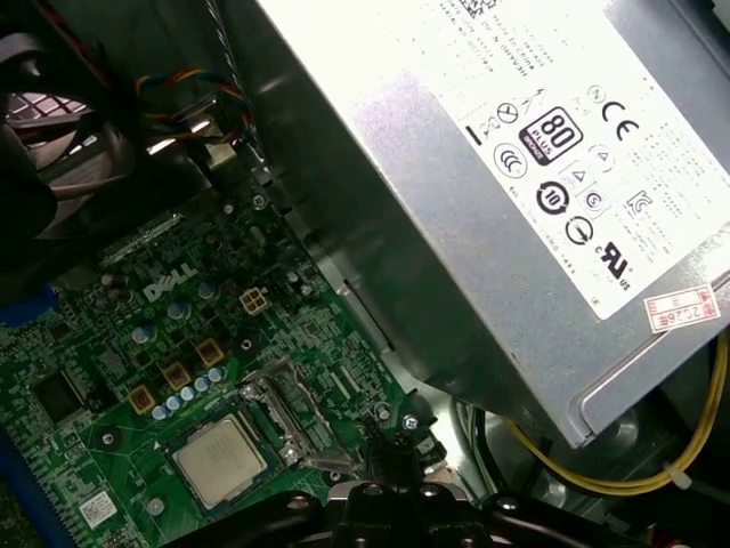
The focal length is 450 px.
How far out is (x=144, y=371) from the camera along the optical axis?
0.695 ft

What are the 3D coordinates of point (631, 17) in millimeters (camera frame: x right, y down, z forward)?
(57, -56, 96)

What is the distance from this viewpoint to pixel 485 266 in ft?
0.284

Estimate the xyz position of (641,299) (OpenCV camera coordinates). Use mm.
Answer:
(55, 4, 88)

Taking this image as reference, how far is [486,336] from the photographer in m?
0.089

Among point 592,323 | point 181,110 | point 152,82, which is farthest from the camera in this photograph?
point 181,110

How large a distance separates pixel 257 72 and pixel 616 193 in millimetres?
97

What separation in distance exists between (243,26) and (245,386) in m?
0.157

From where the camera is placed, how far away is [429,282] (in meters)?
0.102

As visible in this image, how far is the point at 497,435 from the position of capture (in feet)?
0.764

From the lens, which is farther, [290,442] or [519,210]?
[290,442]

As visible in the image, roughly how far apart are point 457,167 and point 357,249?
0.071m

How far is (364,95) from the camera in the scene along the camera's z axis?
0.291 ft

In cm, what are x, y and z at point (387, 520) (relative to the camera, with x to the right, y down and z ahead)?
(0.4, 4.9, 9.1)

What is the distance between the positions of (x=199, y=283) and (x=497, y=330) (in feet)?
0.564

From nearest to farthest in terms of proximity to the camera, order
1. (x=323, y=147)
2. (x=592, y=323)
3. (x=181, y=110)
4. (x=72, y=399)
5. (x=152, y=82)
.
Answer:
(x=592, y=323) < (x=323, y=147) < (x=152, y=82) < (x=181, y=110) < (x=72, y=399)

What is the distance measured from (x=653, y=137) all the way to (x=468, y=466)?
0.595 ft

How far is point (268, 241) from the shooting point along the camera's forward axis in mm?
226

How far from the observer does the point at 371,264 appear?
5.94 inches

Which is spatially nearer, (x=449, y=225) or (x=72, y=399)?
(x=449, y=225)

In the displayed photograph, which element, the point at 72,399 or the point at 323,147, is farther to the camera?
the point at 72,399

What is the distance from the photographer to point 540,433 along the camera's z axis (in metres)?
0.096
